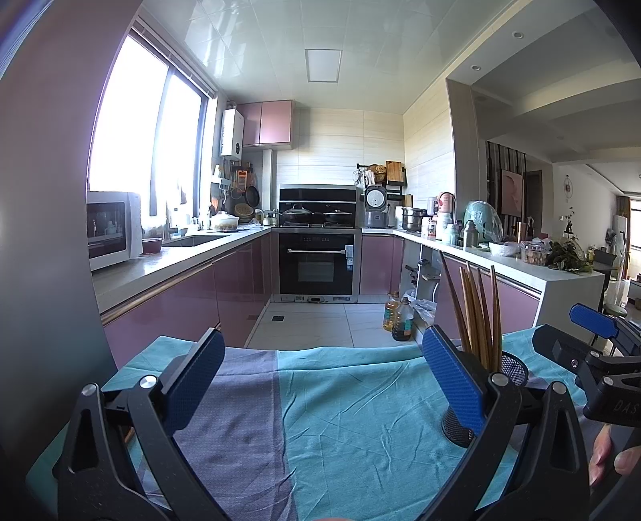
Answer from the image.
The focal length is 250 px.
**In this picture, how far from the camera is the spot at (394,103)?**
2.37 m.

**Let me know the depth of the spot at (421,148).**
2.30 m.

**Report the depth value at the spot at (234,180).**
2.56 m.

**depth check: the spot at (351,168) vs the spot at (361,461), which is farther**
The spot at (351,168).

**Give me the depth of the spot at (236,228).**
2.16 m.

